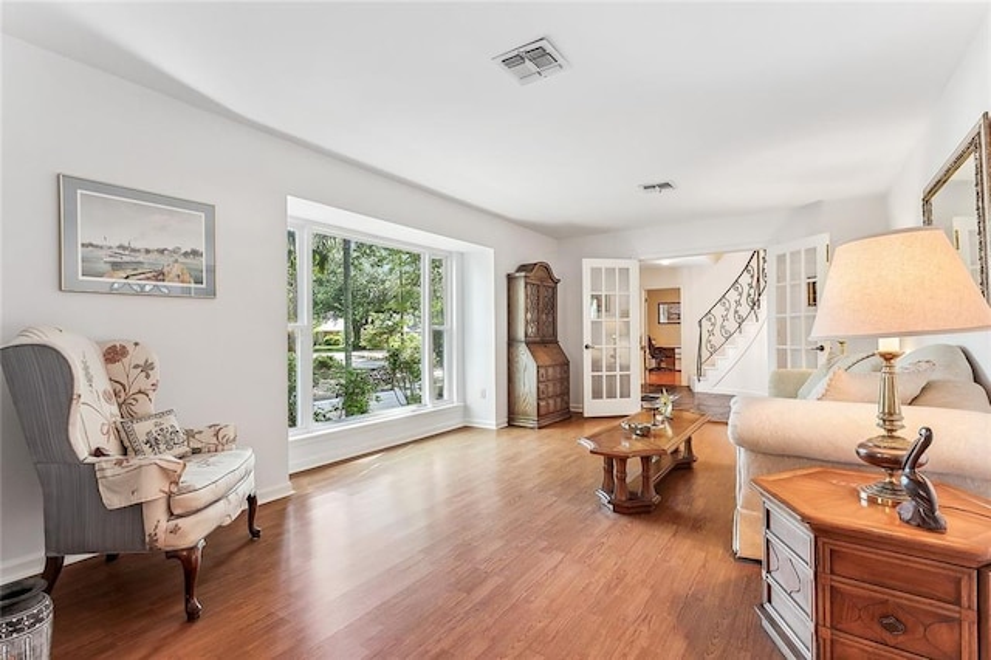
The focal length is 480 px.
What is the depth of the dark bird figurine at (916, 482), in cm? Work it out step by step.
Opposite edges: (922, 426), (937, 532)
Physical size ≈ 30.1 cm
Size in pixels = √((937 - 922)² + (532 - 426)²) = 107 px
Depth = focal length × physical size / size in pixels = 480 × 30.1 / 107 = 135.0 cm
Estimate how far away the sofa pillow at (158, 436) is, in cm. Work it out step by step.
Opposite edges: (119, 434), (187, 434)
Physical size ≈ 33.5 cm
Size in pixels = 187 - 119 = 68 px
Depth = focal length × physical size / size in pixels = 480 × 33.5 / 68 = 236.5 cm
